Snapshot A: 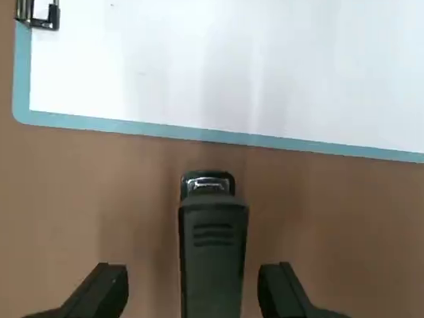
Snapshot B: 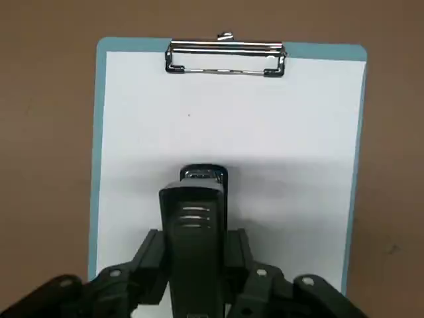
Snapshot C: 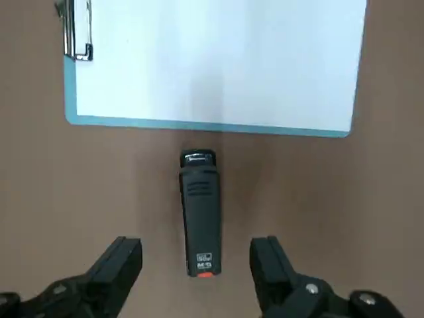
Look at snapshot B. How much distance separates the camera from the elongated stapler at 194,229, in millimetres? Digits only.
123
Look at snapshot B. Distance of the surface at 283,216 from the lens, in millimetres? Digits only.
211
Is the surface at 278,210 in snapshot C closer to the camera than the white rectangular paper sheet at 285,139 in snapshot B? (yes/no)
No.
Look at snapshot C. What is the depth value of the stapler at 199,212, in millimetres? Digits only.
213
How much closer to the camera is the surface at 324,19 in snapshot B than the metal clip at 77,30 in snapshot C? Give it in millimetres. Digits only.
46
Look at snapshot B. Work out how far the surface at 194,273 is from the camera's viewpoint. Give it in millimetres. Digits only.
129
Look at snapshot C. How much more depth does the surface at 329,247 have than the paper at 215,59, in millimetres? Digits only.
46
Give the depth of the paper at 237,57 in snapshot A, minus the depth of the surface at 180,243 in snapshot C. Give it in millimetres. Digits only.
-78
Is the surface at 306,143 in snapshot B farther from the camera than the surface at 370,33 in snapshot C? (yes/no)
No.
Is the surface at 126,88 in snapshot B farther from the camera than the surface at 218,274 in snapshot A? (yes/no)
Yes.
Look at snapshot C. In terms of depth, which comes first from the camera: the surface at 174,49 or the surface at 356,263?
surface at 174,49
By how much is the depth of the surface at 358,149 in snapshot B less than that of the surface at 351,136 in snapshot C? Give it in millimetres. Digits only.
89
